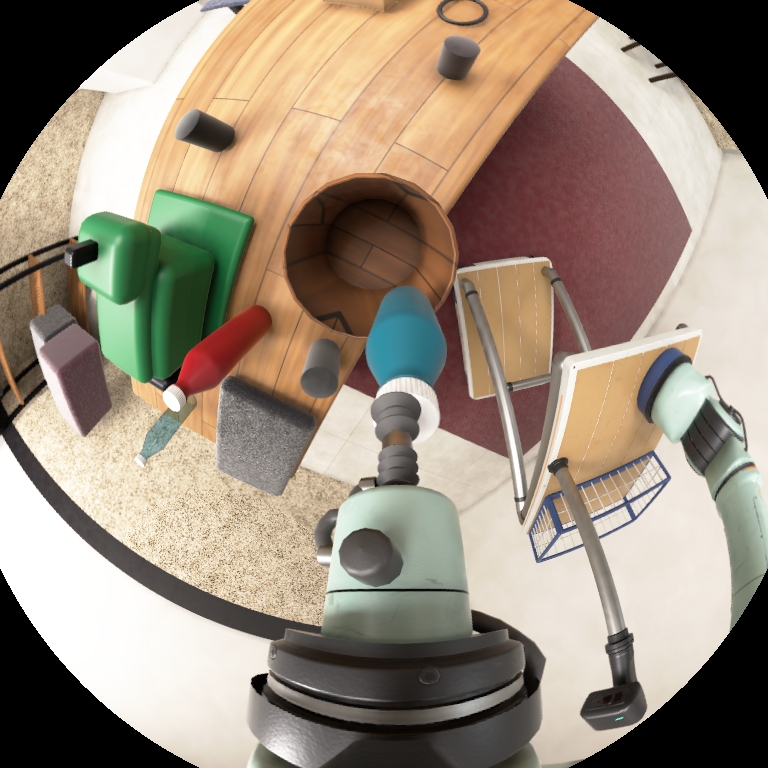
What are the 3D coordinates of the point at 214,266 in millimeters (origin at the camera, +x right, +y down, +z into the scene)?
(-355, -246, 417)

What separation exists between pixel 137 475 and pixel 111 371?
3.756 ft

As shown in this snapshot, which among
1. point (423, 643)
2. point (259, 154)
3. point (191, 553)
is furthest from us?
point (191, 553)

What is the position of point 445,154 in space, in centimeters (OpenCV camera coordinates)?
(11.0, -40.9, 31.9)

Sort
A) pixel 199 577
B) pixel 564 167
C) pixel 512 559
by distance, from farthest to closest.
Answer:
pixel 512 559 > pixel 199 577 > pixel 564 167

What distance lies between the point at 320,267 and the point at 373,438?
5.018ft

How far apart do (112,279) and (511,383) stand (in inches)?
42.39

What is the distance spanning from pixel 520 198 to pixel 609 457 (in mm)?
1174

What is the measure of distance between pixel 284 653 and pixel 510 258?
132.7 centimetres

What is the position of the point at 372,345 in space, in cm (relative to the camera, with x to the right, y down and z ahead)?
(-0.8, -2.7, 18.1)

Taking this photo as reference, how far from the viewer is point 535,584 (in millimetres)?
1237

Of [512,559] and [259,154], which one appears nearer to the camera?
[259,154]

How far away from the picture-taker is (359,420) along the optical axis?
5.613ft

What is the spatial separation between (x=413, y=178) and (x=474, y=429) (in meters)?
1.633

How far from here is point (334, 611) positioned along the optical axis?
1.66 inches

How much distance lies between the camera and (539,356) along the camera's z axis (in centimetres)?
121.7

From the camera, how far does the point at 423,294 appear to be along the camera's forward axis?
0.279m

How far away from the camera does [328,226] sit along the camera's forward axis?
1.267 feet

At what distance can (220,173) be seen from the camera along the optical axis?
32.2cm

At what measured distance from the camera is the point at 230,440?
0.657 metres

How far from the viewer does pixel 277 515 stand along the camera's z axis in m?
1.592

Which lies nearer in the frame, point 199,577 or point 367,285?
point 367,285

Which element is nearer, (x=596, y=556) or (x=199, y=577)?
(x=596, y=556)
